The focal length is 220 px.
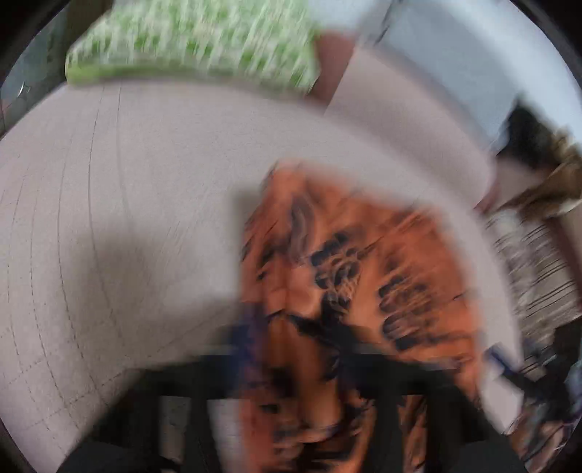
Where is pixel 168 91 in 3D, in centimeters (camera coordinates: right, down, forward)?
(-18.6, -24.2, 24.3)

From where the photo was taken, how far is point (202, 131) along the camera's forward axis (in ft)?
0.718

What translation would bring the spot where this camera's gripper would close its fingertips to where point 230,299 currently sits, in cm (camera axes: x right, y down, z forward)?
(-3.9, -0.1, 1.0)

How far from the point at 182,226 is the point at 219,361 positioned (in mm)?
112

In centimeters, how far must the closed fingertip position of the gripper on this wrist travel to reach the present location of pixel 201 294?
5.8

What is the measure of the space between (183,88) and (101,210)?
261 millimetres

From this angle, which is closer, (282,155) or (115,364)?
(115,364)

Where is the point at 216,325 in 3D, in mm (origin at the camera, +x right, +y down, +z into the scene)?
(-46, 48, 129)

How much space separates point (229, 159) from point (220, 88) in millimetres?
202

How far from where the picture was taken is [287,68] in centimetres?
29.1

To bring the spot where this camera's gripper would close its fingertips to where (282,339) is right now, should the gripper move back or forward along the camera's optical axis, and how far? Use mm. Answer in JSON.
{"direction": "back", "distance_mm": 30}

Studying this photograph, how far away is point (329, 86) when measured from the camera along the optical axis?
15.56 inches

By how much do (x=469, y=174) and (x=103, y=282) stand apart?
820 millimetres

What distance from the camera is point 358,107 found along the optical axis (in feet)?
1.385

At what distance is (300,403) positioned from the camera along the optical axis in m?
0.086

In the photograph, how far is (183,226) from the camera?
0.154 m

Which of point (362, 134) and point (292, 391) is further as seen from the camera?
point (362, 134)

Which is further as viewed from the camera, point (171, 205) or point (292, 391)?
point (171, 205)

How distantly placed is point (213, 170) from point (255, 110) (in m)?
0.167

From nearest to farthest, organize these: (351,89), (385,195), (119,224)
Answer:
(119,224) → (385,195) → (351,89)

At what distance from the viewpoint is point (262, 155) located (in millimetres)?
234

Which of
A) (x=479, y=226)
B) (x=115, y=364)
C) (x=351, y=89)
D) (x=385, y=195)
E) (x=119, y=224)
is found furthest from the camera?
(x=479, y=226)

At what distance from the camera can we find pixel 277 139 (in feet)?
0.866

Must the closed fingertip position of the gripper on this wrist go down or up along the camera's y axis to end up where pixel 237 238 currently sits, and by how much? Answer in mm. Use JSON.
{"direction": "up", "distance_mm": 42}

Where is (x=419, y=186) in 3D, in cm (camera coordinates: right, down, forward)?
(26.9, -13.0, 39.7)

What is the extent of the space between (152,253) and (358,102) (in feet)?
1.659

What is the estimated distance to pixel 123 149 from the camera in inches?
6.47
